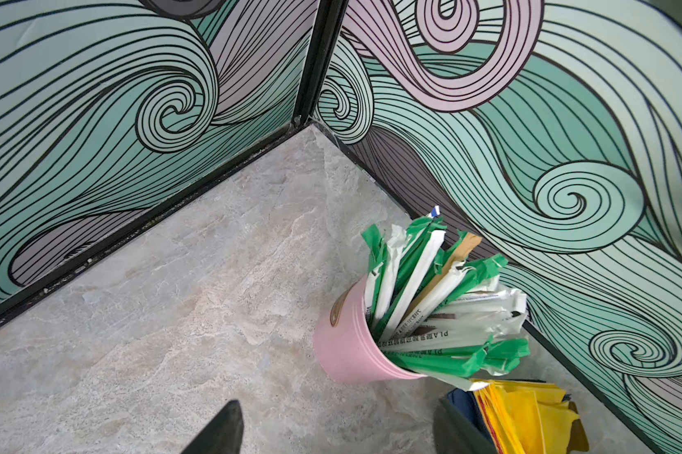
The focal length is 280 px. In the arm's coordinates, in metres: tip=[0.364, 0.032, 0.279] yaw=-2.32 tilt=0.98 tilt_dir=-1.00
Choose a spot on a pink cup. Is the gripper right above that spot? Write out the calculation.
Pink cup: at (353, 362)
Spot straight below the gripper: (256, 406)
Gap right in the picture ≈ 0.083 m
Gap up in the picture ≈ 0.036 m
Picture right, in the arm's axes = (cos(yaw), sin(yaw)) = (cos(-2.32), sin(-2.32)) = (-0.681, -0.732)
Picture up, in the arm's axes = (-sin(yaw), cos(yaw)) = (0.732, -0.681)
Move = gap right · picture right + gap up · picture up = 0.083 · (-0.681, -0.732) + 0.036 · (0.732, -0.681) = (-0.030, -0.085) m
New position = tip + move = (0.364, 0.032) + (-0.030, -0.085) = (0.334, -0.053) m
Length of the move = √((-0.030)² + (-0.085)²) = 0.090 m
Lined up (within 0.02 m)? 0.090 ≥ 0.02, so no
